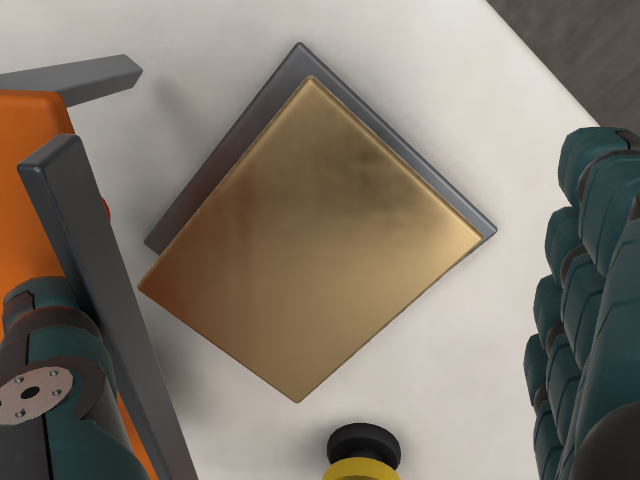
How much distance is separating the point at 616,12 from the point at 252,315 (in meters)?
1.200

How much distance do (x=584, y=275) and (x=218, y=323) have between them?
0.891 feet

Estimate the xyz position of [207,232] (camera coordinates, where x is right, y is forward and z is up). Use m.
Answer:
(-0.078, 0.317, 0.005)

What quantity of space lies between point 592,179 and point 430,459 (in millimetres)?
428

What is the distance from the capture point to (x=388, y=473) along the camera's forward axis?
1.351 ft

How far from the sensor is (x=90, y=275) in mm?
148

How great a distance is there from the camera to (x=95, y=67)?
255mm

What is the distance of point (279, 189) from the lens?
30.3 centimetres

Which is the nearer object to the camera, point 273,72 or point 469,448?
point 273,72

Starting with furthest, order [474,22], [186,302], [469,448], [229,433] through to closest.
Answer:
[229,433]
[469,448]
[186,302]
[474,22]

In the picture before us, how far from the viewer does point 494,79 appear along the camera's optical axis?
0.303 m

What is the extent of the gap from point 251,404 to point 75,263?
359 mm

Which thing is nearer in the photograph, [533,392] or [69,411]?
[69,411]

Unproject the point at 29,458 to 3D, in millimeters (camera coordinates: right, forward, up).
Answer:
(-57, 90, -43)

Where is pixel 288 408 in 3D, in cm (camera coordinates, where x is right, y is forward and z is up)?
(-3.2, 46.0, -17.0)

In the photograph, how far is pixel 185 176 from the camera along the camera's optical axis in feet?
1.180

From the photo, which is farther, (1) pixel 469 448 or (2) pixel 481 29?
(1) pixel 469 448

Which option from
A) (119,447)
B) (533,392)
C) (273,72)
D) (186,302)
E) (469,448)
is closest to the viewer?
(119,447)

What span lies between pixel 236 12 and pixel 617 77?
117.4 centimetres

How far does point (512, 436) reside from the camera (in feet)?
1.448

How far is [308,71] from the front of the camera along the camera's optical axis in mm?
307

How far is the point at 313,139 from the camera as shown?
11.39 inches

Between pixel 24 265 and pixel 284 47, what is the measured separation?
0.687 ft
